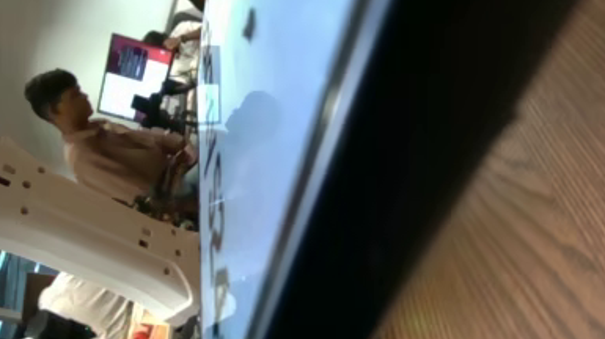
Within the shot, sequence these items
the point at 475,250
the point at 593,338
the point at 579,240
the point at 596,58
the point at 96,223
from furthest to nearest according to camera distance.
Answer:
1. the point at 475,250
2. the point at 96,223
3. the point at 596,58
4. the point at 579,240
5. the point at 593,338

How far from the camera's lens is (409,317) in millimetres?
419

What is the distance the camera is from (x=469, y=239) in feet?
1.243

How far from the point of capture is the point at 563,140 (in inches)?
12.81

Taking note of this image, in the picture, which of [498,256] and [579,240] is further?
[498,256]

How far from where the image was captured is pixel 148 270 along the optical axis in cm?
35.8

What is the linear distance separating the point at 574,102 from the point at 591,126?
0.89 inches

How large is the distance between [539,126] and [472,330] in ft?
0.460

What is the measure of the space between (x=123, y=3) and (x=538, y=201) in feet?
11.880

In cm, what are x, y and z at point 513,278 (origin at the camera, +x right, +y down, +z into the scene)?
(12.9, 6.7, 33.3)

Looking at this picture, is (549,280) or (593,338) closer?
(593,338)

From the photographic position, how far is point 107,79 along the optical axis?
2564 millimetres

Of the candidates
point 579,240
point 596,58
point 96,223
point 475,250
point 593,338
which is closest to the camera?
point 593,338

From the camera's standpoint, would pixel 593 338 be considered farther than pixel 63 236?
No

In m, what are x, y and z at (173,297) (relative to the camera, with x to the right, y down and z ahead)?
(-0.095, 0.094, 0.369)

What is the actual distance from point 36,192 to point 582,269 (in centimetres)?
32.7

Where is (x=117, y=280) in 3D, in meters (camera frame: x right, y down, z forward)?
(-0.132, 0.079, 0.352)

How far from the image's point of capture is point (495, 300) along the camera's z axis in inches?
13.39

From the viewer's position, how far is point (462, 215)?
394 mm

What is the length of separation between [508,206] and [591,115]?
7.6cm

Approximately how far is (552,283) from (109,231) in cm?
28.0

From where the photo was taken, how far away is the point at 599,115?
30.7 cm

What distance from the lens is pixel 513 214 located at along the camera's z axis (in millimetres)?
347
